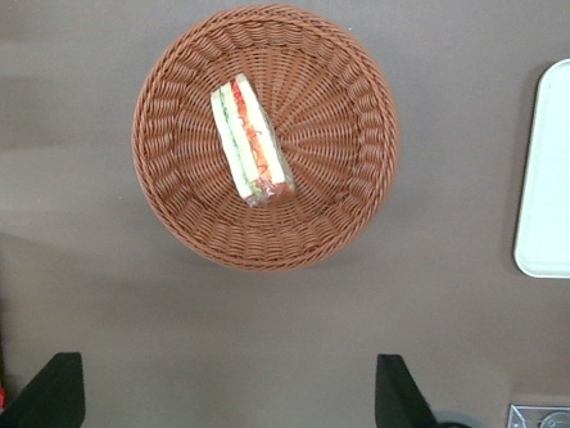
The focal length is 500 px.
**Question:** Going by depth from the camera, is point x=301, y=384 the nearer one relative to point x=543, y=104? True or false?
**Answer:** false

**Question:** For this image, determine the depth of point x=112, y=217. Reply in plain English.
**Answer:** The camera sees point x=112, y=217 at a depth of 62 cm.

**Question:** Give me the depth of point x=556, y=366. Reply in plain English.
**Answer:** The estimated depth of point x=556, y=366 from the camera is 68 cm.

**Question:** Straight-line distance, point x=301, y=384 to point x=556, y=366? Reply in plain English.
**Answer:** Taking depth into account, point x=301, y=384 and point x=556, y=366 are 34 cm apart.

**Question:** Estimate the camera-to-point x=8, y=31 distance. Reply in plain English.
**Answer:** The range from the camera to point x=8, y=31 is 57 cm.

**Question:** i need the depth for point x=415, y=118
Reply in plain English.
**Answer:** Seen from the camera, point x=415, y=118 lies at a depth of 60 cm.

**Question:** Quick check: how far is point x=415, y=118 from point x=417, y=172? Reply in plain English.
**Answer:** Measured point to point, point x=415, y=118 and point x=417, y=172 are 7 cm apart.

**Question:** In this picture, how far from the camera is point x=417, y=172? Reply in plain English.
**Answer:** Seen from the camera, point x=417, y=172 lies at a depth of 61 cm.

